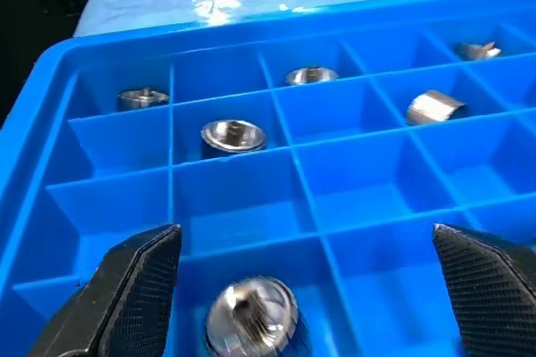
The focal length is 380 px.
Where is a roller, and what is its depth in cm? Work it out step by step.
Pixel: (249, 321)
Edges: (206, 342), (295, 302)
Apparent span = sqrt((295 - 206)**2 + (342 - 302)**2) = 98 px
Real span ~ 3.3 cm
Distance = focal length * real span / apparent span = 380 * 3.3 / 98 = 12.8 cm
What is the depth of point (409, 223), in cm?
13.8
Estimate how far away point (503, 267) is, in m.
0.075
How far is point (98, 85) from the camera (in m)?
0.217
